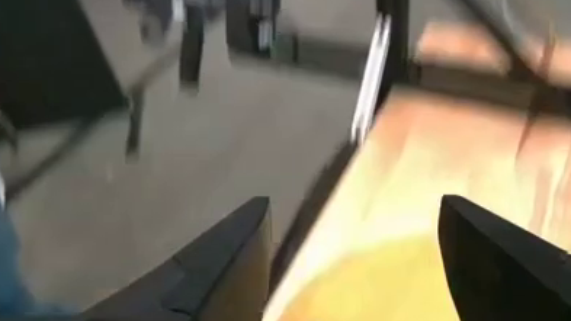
### What is the distance between the surface at (390, 109) and the surface at (468, 297), measured point to point in cm?
roughly 60.5 centimeters

### Looking at this photo, what's the depth of the surface at (207, 191) in cm?
roughly 184.8 centimeters

### Tell me whether the surface at (390, 109) is closer to the camera than the surface at (259, 100). (Y/N)
Y

### How far into the scene is the surface at (468, 297), counting from the camera in cm?
roughly 8.8 centimeters

### Which is the closer of the two, the surface at (268, 105) or the surface at (445, 260)?
the surface at (445, 260)

### Need depth of the surface at (522, 103) from the camera. In cm, please.
roughly 62.0 centimeters

### I'd like to know the distance between the surface at (522, 103) and the surface at (268, 105). In cm, please.
roughly 163.0 centimeters

